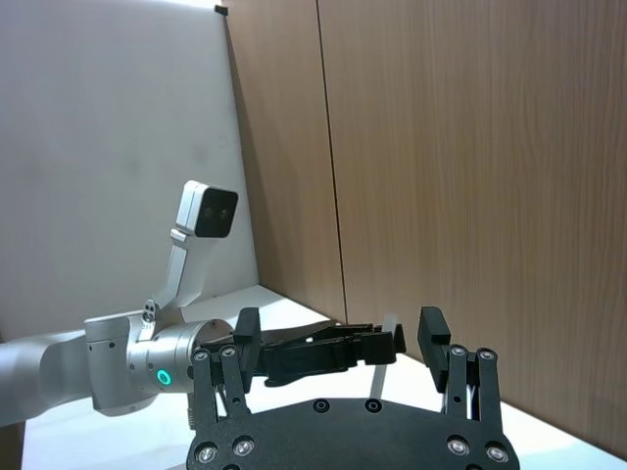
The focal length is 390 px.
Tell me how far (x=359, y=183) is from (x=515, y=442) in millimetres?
403

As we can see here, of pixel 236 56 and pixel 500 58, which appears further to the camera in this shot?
pixel 236 56

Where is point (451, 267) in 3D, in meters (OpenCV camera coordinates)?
(0.180, 0.044, 0.509)

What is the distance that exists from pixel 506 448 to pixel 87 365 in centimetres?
36.0

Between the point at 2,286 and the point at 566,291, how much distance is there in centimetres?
95.4

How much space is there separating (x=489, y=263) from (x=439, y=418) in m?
0.39

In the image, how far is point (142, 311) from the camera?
0.33 m

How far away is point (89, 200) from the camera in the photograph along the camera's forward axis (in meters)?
0.81

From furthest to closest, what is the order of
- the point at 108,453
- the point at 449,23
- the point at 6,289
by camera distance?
the point at 6,289, the point at 108,453, the point at 449,23

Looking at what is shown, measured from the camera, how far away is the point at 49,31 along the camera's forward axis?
728 millimetres

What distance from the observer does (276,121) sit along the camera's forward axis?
80.0cm

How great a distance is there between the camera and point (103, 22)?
77.2 cm

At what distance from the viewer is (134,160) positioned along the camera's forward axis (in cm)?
85.0

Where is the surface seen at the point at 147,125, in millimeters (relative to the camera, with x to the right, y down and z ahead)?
(-374, -243, 852)

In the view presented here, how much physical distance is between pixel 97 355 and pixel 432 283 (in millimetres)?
414

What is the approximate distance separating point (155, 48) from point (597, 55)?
817 mm

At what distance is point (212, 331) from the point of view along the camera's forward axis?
30.7cm

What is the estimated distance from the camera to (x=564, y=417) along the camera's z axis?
42.5 centimetres

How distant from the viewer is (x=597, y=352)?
382mm

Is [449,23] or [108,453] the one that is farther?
[108,453]

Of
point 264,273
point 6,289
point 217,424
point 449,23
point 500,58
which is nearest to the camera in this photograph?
point 217,424

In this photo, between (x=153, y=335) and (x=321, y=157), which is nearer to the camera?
(x=153, y=335)

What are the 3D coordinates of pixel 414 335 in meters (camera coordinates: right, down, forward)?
(0.154, 0.155, 0.594)
